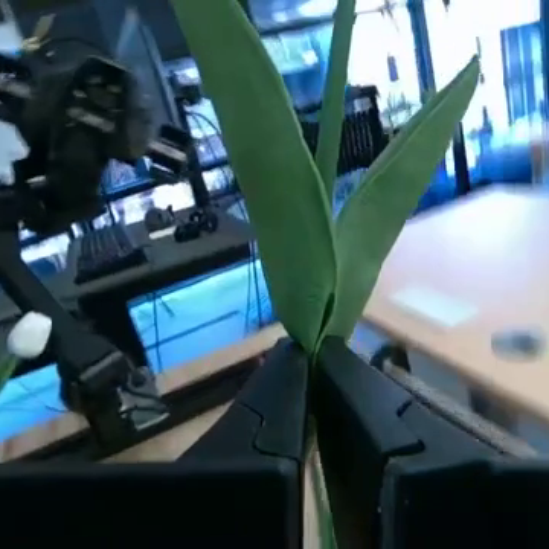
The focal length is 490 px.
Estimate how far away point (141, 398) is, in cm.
77.6
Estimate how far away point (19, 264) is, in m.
0.695
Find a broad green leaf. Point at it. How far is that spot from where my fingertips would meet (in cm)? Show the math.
Where the fingertips would meet: pixel (316, 358), depth: about 10.9 cm
Broad green leaf: pixel (378, 206), depth: about 10.9 cm
Ahead = object depth - fingertip depth = 10.9 - 10.9 = 0.0 cm
Right of the fingertips: about 1.4 cm
Down from the fingertips: about -3.3 cm
Total distance = sqrt(ahead^2 + right^2 + down^2) = sqrt(0.0^2 + 1.4^2 + (-3.3)^2) = 3.6 cm
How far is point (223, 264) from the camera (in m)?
1.122
